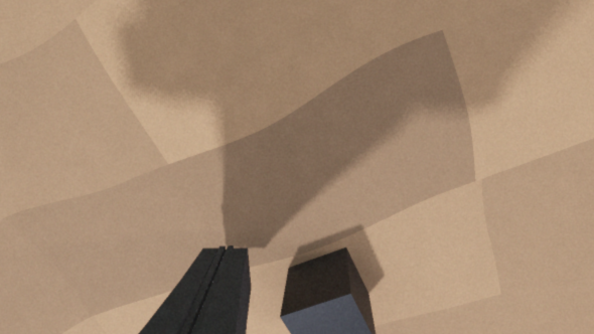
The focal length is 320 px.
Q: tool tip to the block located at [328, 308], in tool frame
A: 3.6 centimeters to the right, 0.8 centimeters down, 1.4 centimeters back
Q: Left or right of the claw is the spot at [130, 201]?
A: left
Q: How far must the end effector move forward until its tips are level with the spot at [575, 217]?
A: approx. 0.9 centimeters
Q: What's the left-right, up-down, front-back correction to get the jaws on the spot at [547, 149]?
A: 11.5 centimeters to the right, 4.1 centimeters up, 1.0 centimeters forward
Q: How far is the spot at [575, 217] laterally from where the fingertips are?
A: 13.3 centimeters to the right
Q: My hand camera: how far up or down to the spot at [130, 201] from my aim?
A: 1.8 centimeters up
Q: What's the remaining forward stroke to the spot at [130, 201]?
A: approx. 1.6 centimeters
